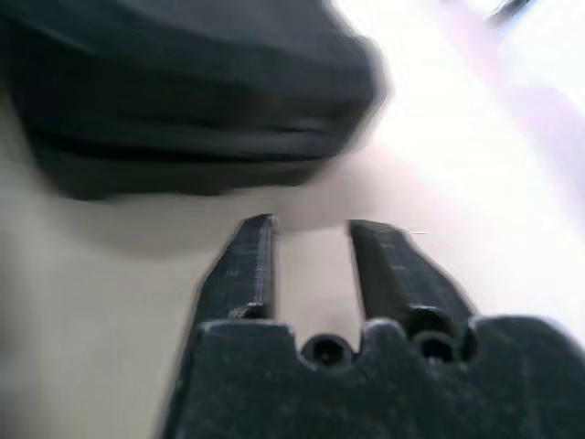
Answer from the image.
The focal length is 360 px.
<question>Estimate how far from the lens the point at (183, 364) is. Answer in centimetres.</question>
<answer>6.2 cm</answer>
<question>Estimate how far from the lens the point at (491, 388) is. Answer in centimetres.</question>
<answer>5.2 cm</answer>
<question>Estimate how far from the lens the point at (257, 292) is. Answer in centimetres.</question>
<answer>6.9 cm</answer>
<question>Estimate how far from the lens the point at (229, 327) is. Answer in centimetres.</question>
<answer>6.3 cm</answer>
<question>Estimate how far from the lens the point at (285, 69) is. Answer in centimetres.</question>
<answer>11.1 cm</answer>
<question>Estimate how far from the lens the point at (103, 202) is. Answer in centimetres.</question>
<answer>12.6 cm</answer>
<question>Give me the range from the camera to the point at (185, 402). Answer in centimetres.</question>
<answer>5.2 cm</answer>
